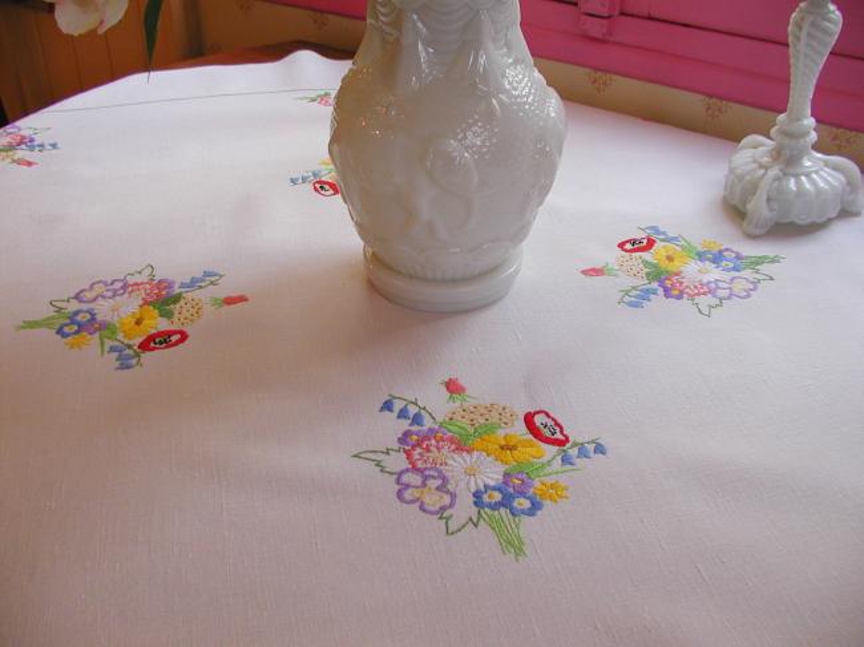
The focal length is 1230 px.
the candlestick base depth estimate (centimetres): 100.9
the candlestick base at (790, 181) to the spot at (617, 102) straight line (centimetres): 36.7
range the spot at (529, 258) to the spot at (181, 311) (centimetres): 27.2
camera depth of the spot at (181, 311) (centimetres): 89.2
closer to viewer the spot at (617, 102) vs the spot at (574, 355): spot at (574, 355)
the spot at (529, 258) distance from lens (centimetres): 96.7
